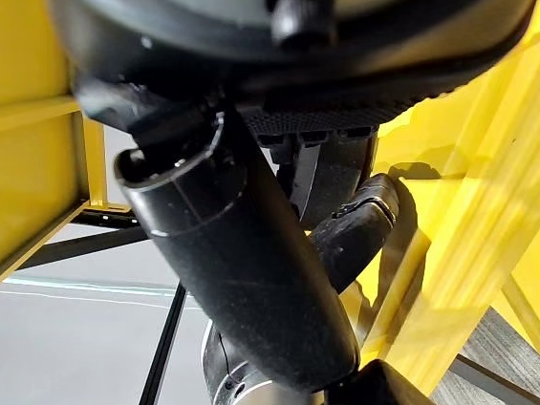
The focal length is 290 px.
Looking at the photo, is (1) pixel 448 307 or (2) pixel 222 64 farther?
(1) pixel 448 307

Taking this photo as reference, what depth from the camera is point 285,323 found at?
0.065 m

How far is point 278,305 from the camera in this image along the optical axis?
0.063 m

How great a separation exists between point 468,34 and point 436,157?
8.9cm

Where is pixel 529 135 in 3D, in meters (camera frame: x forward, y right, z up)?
(0.103, 0.095, 0.025)

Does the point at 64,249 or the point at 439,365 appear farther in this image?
the point at 64,249

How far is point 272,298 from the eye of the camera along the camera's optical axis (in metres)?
0.062

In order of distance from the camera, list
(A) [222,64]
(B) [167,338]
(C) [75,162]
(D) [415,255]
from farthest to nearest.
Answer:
(C) [75,162], (B) [167,338], (D) [415,255], (A) [222,64]

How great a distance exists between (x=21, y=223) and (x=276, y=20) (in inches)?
19.14

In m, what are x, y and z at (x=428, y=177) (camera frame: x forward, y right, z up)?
(0.131, 0.073, 0.012)

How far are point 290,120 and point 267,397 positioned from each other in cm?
9.7

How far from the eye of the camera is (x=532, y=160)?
0.108m

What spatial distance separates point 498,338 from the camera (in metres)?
0.650

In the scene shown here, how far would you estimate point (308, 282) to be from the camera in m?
0.065

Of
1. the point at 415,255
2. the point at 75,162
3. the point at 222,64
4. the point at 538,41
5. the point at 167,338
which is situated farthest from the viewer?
the point at 75,162

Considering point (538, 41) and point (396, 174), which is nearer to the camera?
point (538, 41)

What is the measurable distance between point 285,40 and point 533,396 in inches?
19.61

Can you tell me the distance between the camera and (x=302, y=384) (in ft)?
0.249

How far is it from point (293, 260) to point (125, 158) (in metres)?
0.040

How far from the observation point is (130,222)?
1.865 ft

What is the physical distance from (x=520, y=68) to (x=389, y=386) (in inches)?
4.45

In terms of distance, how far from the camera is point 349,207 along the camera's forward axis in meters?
0.147

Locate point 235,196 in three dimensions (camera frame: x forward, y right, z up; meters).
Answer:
(0.054, -0.006, 0.001)
